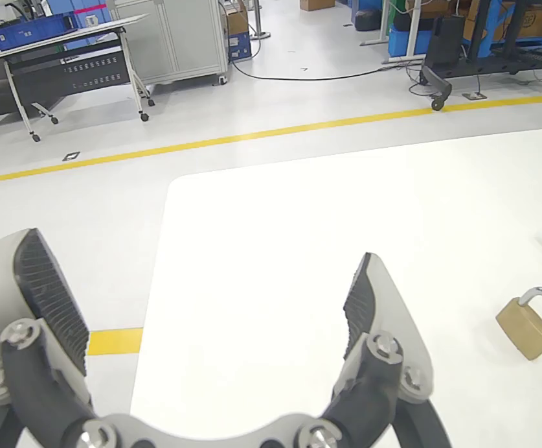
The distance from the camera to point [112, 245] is 1.4 m.
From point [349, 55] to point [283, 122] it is 1.6 m.
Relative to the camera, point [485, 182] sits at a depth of 0.5 m.
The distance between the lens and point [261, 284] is 0.3 m.
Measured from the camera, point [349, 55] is 3.3 m away.
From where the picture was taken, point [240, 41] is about 3.5 m away.
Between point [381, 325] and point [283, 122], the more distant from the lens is point [283, 122].
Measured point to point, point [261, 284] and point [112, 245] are 1.3 m apart.
